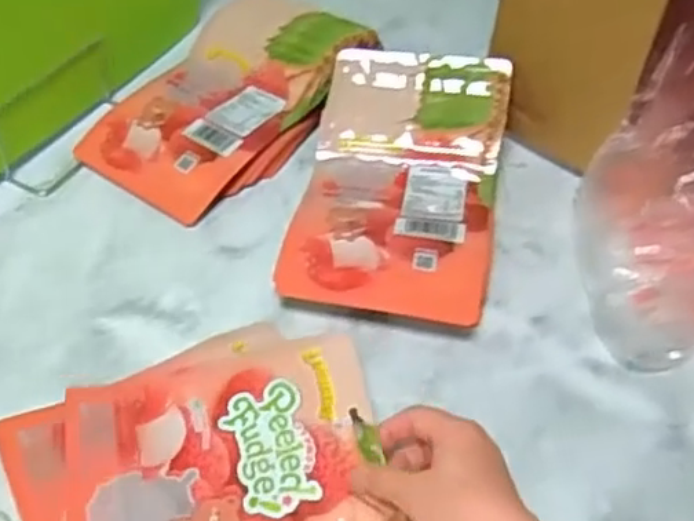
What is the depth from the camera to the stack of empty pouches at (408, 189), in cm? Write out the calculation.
Opposite edges: (418, 53), (375, 313)
True size across the view ~ 22.7 cm
Size in pixels = sqrt((418 - 375)**2 + (313 - 53)**2) = 264 px
Focal length ~ 840 px
Depth = focal length * true size / size in pixels = 840 * 22.7 / 264 = 72.2 cm
